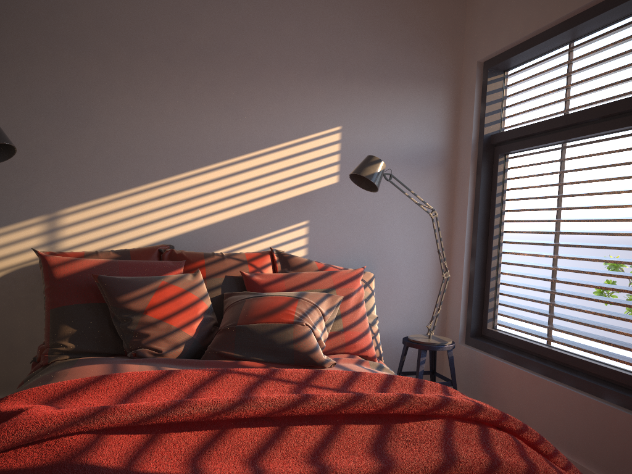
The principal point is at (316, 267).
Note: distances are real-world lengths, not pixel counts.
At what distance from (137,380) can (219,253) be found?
152 cm

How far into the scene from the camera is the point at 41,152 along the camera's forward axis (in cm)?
321

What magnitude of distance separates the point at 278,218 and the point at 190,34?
4.13 ft

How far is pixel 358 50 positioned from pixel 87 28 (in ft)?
5.57

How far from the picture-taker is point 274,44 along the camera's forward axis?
11.6 ft

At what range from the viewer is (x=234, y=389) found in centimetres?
188

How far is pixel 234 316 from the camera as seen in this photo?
8.88ft

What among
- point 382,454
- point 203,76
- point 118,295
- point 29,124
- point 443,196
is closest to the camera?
point 382,454

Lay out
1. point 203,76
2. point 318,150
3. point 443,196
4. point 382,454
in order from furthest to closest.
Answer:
point 443,196 → point 318,150 → point 203,76 → point 382,454

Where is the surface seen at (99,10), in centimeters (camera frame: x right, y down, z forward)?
(-128, -152, 324)

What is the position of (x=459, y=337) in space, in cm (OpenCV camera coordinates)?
(100, 50, 382)

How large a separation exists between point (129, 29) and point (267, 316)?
2000 mm

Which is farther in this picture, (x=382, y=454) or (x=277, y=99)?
(x=277, y=99)

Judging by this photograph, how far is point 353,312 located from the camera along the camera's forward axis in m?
3.02

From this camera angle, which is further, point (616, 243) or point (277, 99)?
point (277, 99)

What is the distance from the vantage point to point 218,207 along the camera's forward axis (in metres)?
3.51

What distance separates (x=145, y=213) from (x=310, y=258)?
1.09m

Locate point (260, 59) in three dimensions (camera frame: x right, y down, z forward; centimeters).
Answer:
(-36, -133, 350)

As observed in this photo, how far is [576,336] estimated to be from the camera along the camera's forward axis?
9.77ft

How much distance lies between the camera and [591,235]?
9.49ft

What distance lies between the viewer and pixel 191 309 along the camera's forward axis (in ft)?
9.06

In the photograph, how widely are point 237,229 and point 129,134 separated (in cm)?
87

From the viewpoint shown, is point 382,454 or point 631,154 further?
point 631,154
